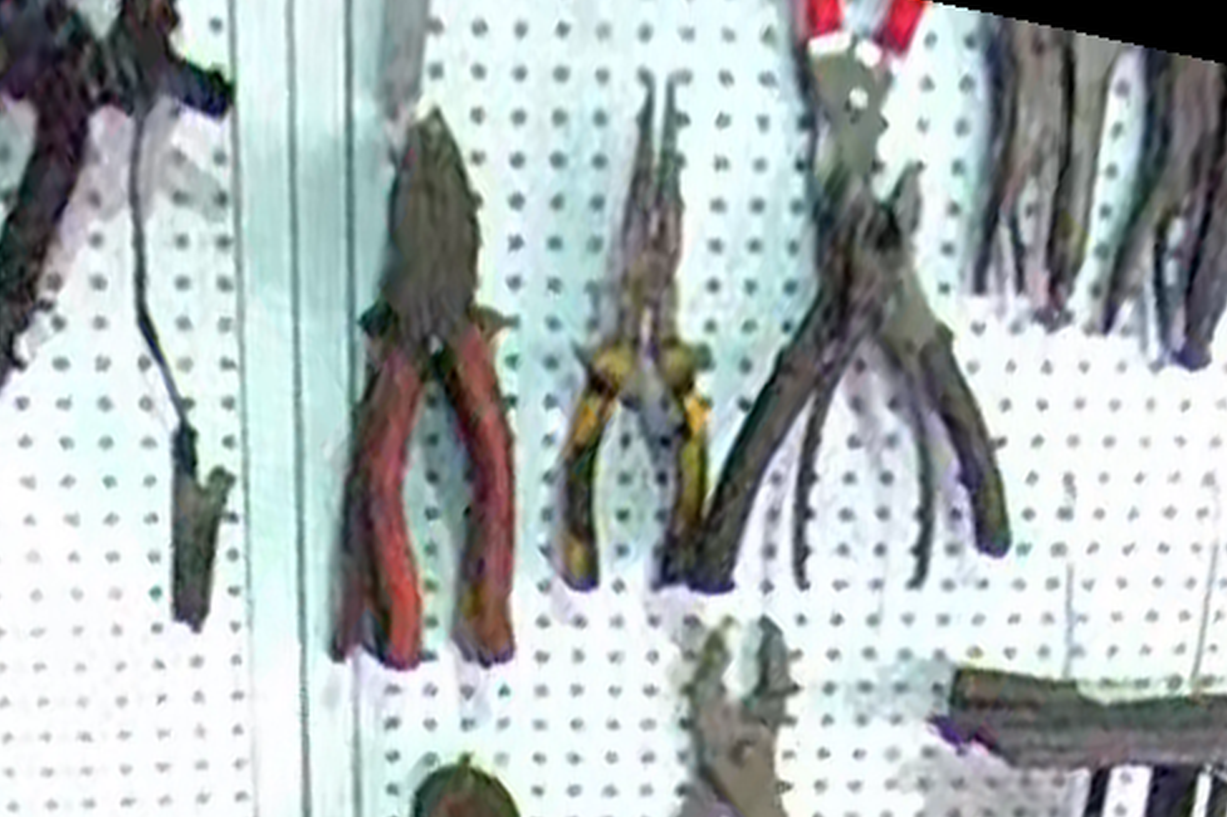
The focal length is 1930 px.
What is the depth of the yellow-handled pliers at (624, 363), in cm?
76.2
